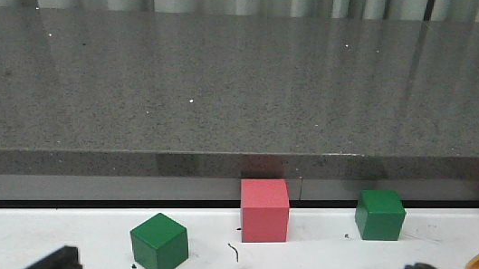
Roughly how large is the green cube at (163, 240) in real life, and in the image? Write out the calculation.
True size ≈ 7.5 cm
Edges: (135, 262), (183, 226)
Apparent size = √((183 − 135)² + (262 − 226)²) = 60 px
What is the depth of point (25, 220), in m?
0.598
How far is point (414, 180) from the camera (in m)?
0.620
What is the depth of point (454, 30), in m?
1.057
